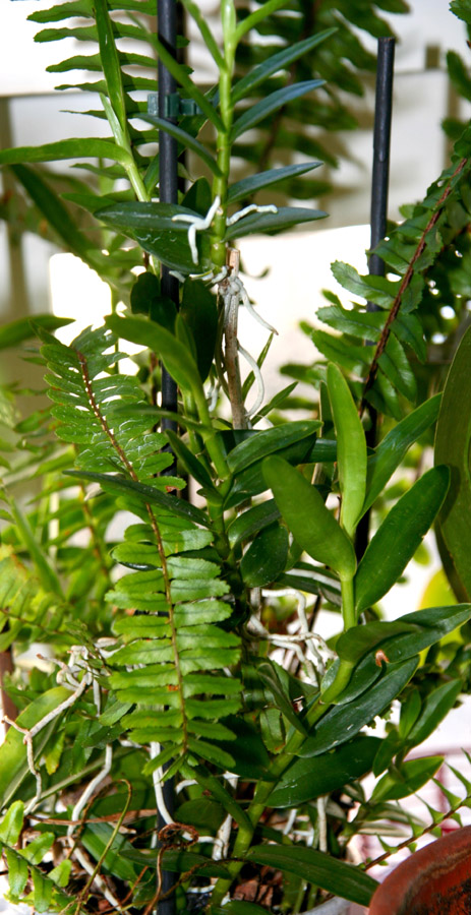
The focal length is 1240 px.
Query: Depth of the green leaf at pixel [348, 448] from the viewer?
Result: 66.4 centimeters
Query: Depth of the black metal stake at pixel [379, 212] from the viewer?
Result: 84.2 centimeters
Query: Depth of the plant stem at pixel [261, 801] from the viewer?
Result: 74.7 centimeters
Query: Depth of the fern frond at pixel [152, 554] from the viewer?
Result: 67.6 centimeters
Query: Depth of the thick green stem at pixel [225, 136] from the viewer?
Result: 65.5 centimeters
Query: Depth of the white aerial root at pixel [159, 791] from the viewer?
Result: 75.1 centimeters
